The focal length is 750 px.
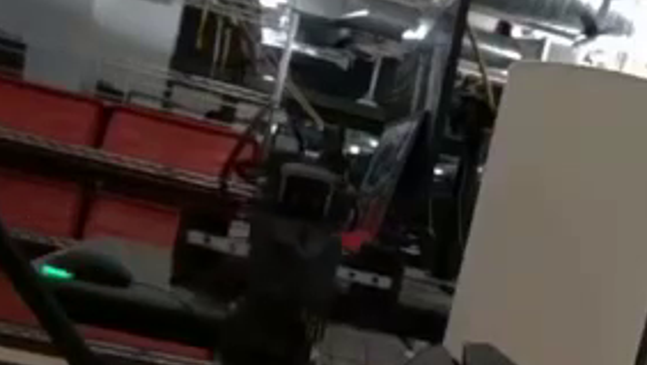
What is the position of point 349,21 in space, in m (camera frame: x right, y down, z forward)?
(0.189, -1.072, 5.162)

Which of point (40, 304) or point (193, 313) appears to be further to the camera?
point (193, 313)

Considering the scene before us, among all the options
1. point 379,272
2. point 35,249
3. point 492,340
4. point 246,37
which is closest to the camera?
point 492,340

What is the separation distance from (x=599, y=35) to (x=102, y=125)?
3.400 m

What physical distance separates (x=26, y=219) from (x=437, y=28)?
1.895 m

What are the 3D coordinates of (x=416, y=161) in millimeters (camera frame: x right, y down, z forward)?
(146, -30, 1168)

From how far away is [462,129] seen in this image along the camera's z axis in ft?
4.192

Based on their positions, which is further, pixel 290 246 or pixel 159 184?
pixel 159 184

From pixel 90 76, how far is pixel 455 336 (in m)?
4.693

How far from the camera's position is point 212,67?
506.6 centimetres

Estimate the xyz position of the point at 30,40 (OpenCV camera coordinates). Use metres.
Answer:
(-1.832, -0.884, 4.920)

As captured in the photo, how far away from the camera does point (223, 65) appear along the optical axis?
507.5 centimetres

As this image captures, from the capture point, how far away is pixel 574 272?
547 mm

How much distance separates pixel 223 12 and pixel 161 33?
1.388ft

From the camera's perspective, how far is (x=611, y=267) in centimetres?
54.5

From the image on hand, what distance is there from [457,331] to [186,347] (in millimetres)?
601

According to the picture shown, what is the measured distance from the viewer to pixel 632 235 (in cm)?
54.8

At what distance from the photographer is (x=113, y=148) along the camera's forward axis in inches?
105.98

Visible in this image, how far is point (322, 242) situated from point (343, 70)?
4.910 meters

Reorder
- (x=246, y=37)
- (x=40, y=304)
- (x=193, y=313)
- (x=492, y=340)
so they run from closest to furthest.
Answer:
(x=492, y=340) → (x=40, y=304) → (x=193, y=313) → (x=246, y=37)

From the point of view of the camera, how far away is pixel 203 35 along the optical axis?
5078 mm

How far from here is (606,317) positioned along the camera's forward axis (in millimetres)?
545

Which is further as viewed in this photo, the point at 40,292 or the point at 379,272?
the point at 40,292
